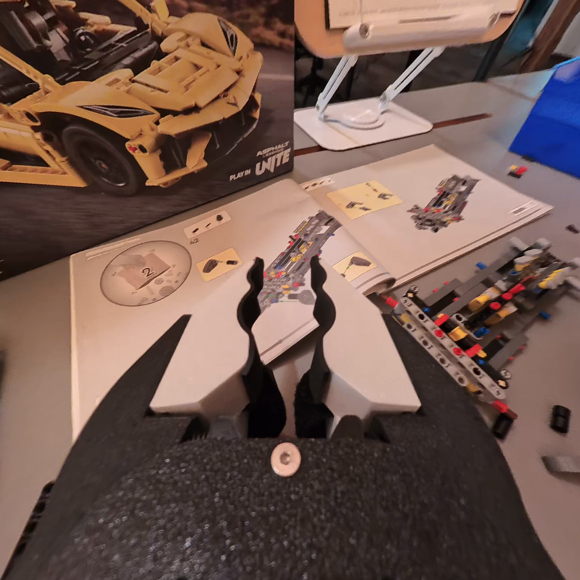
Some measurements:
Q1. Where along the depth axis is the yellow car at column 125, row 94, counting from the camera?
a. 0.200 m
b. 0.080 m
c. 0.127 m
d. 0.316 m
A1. a.

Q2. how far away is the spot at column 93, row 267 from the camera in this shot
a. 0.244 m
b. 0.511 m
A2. a.

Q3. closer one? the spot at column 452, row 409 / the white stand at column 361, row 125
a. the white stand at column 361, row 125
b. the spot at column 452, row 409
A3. b.

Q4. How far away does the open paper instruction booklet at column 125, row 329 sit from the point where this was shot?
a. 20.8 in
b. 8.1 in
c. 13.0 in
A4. b.

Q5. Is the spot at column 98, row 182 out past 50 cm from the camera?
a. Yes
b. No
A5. b.

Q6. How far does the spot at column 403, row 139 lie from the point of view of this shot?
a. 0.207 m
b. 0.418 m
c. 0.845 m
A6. b.

